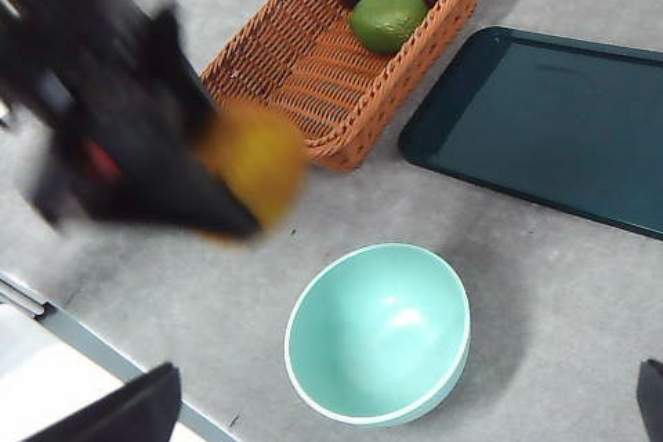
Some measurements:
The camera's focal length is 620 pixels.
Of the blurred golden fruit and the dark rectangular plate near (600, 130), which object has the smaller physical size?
the blurred golden fruit
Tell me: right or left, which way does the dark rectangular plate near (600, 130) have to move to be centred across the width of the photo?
left
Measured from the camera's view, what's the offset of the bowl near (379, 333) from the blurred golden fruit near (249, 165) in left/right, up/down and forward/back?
right 1.9 inches, down 4.0 inches and forward 6.8 inches
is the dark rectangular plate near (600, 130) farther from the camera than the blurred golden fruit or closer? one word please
farther
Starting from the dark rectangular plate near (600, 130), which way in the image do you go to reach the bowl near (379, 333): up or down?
down
